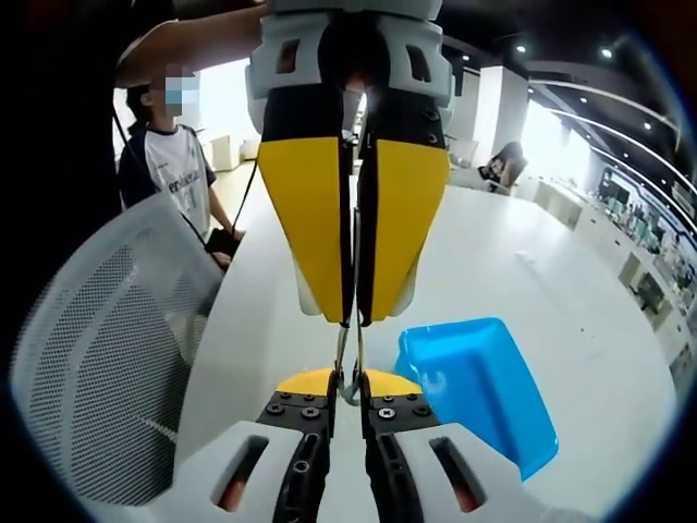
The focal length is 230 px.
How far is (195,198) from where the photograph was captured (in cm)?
63.3

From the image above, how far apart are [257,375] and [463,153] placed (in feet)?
11.804

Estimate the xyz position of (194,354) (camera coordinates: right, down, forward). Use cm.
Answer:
(-19.9, 11.2, 22.5)

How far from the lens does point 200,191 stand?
65.9 centimetres

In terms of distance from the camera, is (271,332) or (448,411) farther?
(271,332)

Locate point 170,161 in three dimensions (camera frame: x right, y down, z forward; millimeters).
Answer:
(-545, -313, 477)

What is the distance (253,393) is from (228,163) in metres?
3.875

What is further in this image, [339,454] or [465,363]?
[465,363]

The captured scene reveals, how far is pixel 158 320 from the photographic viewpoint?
188mm

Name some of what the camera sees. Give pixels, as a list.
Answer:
- thin metal tweezers (357, 350)

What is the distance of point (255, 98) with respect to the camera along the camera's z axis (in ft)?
0.172

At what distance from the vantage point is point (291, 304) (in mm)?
276

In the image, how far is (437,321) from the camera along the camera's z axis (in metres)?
0.268

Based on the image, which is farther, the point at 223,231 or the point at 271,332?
the point at 223,231

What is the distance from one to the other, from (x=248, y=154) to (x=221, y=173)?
72.1cm

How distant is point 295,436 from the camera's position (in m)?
0.052

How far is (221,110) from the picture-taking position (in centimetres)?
279.9

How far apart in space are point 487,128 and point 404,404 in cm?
414.6
